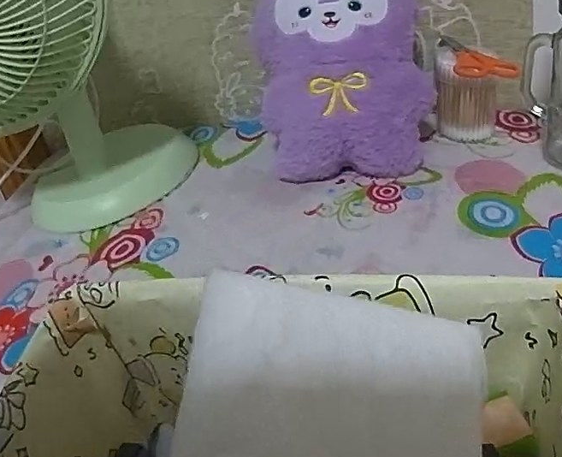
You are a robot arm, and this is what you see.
Which is farther away in this picture, pixel 386,449 or pixel 117,75?
=> pixel 117,75
Pixel 18,424 — depth? Measure in centimetres. Number only.
=> 15.9
Order pixel 46,83 and pixel 498,298 by distance to the camera: which is closest?
=> pixel 498,298
At what distance from the camera does pixel 522,292 appear? Measure in centimetres. Number only.
=> 16.0
Find the distance between pixel 501,86 and the camera. Measure in centimetres. Number only.
=> 45.9
